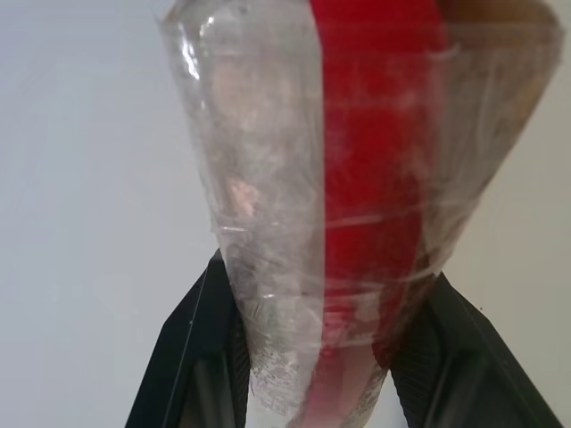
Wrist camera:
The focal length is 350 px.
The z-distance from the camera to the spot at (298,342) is 6.5 cm.
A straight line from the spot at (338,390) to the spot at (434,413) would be 2.0 cm long.
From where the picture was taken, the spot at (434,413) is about 6.8 cm away.
